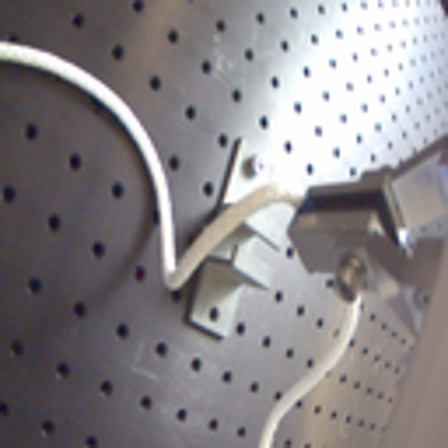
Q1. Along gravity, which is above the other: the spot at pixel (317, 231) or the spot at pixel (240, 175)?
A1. The spot at pixel (317, 231) is higher.

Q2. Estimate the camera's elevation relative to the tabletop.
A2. The camera is at 18.0 centimetres.

